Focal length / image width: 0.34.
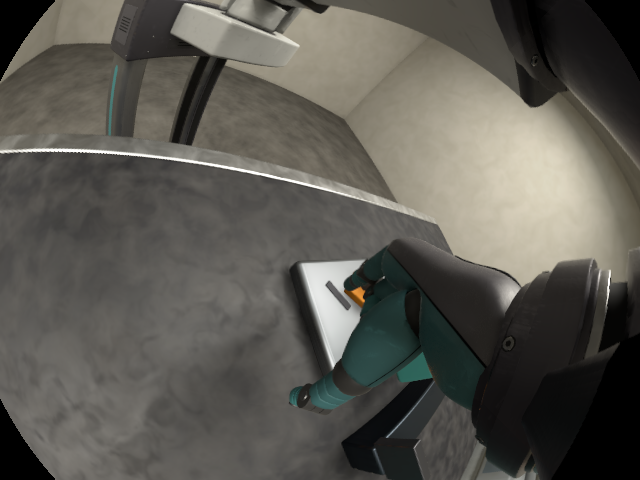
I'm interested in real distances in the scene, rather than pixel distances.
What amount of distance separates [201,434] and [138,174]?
1.060 feet

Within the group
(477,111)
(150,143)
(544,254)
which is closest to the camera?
(150,143)

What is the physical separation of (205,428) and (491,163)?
11.832 feet

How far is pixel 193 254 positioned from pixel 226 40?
1.389 feet

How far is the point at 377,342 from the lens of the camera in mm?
74

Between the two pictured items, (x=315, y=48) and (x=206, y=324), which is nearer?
(x=206, y=324)

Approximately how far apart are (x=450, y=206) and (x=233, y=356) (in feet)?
11.130

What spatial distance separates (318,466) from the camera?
160 mm

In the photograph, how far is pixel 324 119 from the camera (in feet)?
11.717

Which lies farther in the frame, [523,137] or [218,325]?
[523,137]

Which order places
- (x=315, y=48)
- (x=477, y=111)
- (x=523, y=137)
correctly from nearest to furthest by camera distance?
(x=523, y=137) → (x=477, y=111) → (x=315, y=48)

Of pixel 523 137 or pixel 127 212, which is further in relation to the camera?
pixel 523 137

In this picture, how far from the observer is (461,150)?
262.3 cm

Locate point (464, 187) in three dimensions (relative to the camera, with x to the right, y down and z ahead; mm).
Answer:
(2146, -780, 2633)

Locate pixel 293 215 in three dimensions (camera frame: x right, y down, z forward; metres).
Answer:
(-0.046, -0.042, 0.369)

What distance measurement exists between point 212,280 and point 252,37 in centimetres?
48.6

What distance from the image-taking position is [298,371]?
0.229 metres

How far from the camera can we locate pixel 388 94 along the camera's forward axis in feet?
11.696

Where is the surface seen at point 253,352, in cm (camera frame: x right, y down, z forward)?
(-7.5, 12.6, 21.1)

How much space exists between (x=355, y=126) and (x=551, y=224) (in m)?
4.132

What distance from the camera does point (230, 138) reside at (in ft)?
5.588

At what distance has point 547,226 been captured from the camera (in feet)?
5.505

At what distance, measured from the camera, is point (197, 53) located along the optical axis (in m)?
0.385
